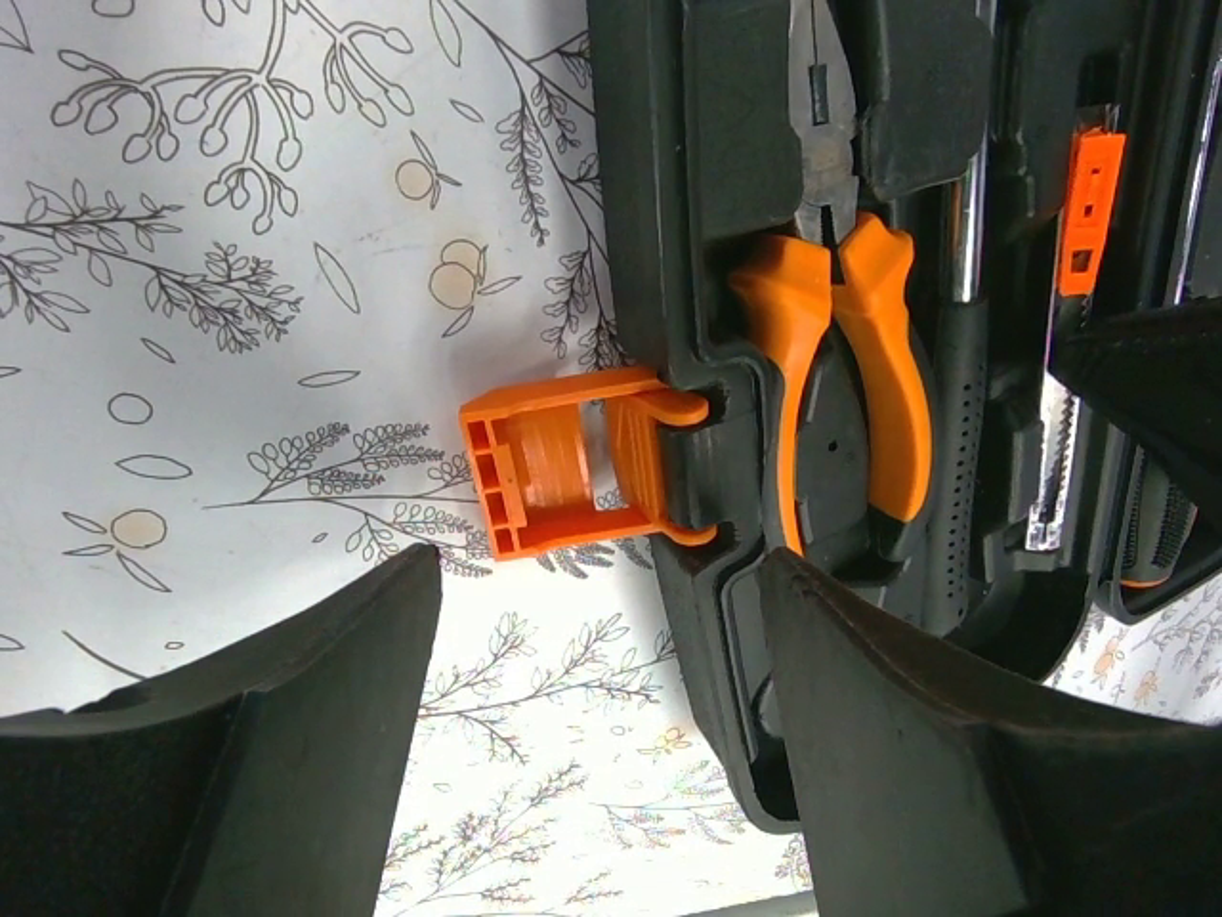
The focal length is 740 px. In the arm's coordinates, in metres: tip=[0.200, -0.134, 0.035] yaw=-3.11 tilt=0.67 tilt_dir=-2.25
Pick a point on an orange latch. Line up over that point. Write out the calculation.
Orange latch: at (524, 434)
Going straight down, the gripper lands at: (569, 534)
Offset right in the image ≈ -0.007 m
Offset up in the image ≈ 0.021 m
Image right, in the arm's axes = (cos(yaw), sin(yaw)) = (cos(-3.11), sin(-3.11)) = (-1.000, -0.032)
Image up, in the arm's axes = (-sin(yaw), cos(yaw)) = (0.032, -1.000)
Move = offset right × image right + offset up × image up = -0.007 × (-1.000, -0.032) + 0.021 × (0.032, -1.000) = (0.008, -0.021) m
Goal = tip + move = (0.200, -0.134) + (0.008, -0.021) = (0.208, -0.155) m
Distance to move = √(0.008² + (-0.021)²) = 0.022 m
Already lined up (within 0.02 m)? 0.022 ≥ 0.02, so no
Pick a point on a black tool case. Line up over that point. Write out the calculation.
Black tool case: at (697, 144)
Going straight down, the gripper lands at: (569, 534)
Offset right in the image ≈ 0.019 m
Offset up in the image ≈ 0.076 m
Image right, in the arm's axes = (cos(yaw), sin(yaw)) = (cos(-3.11), sin(-3.11)) = (-1.000, -0.032)
Image up, in the arm's axes = (-sin(yaw), cos(yaw)) = (0.032, -1.000)
Move = offset right × image right + offset up × image up = 0.019 × (-1.000, -0.032) + 0.076 × (0.032, -1.000) = (-0.017, -0.077) m
Goal = tip + move = (0.200, -0.134) + (-0.017, -0.077) = (0.183, -0.211) m
Distance to move = √((-0.017)² + (-0.077)²) = 0.079 m
Already lined up (within 0.02 m)? 0.079 ≥ 0.02, so no
